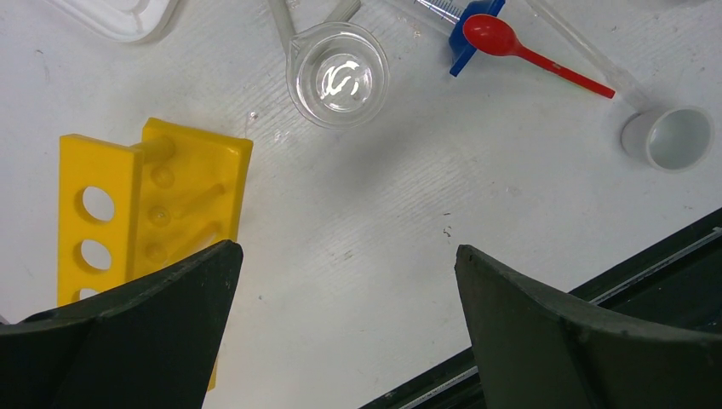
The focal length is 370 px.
Operator: Someone wants to drag the small white cup to the yellow holed tube rack located at 171,179. Do they drag it right or left in the picture?
Robot: left
Operator: Would the fingertips undershoot the yellow holed tube rack located at 171,179 if the gripper advanced 200 millimeters? (Y/N)
Robot: N.
